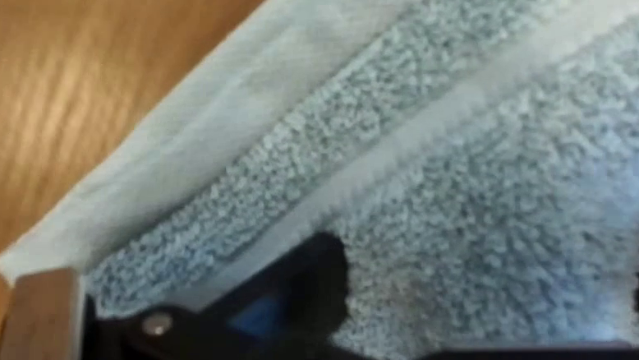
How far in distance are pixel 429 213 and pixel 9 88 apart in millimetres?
97

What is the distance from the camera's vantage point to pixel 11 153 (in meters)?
0.144

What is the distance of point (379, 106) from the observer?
0.129 m

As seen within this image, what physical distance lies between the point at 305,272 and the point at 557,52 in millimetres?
69

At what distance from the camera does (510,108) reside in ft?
0.407

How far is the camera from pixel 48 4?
0.132 metres

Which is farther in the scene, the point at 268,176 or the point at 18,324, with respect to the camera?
the point at 268,176

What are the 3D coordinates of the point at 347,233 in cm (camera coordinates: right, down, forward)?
(0.6, 1.2, 13.9)

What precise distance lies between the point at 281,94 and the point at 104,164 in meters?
0.043

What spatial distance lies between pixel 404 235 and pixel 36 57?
90 mm

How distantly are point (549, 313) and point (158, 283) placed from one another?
92 mm

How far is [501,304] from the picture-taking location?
141mm

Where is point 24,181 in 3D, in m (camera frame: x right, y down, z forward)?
(-0.068, 0.000, 0.146)

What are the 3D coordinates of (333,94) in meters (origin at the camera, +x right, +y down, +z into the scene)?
(0.003, -0.019, 0.130)

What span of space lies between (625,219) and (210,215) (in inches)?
3.69

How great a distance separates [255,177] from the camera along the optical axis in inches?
5.40

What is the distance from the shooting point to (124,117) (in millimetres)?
140

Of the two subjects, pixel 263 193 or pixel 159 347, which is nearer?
pixel 159 347

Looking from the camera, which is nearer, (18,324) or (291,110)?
(18,324)

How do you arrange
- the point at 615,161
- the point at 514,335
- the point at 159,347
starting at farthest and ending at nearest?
the point at 514,335 → the point at 615,161 → the point at 159,347

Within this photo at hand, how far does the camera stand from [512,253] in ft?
0.444

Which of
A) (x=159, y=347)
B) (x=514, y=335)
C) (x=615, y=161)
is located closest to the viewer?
(x=159, y=347)

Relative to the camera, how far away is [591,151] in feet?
0.400
